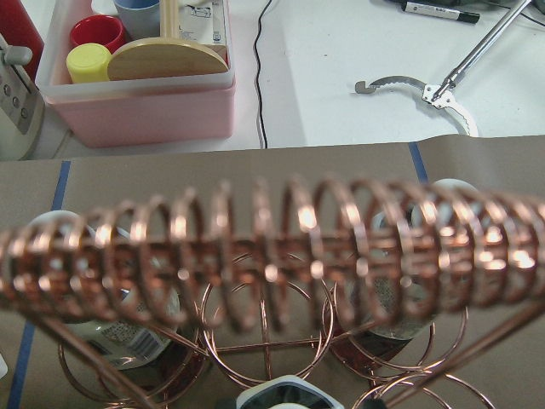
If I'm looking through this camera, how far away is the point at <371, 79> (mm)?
667

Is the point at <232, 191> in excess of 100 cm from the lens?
no

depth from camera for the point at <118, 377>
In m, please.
0.177

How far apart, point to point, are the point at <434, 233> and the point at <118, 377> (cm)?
14.9

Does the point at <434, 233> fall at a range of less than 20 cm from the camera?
yes

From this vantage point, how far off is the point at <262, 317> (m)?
0.364

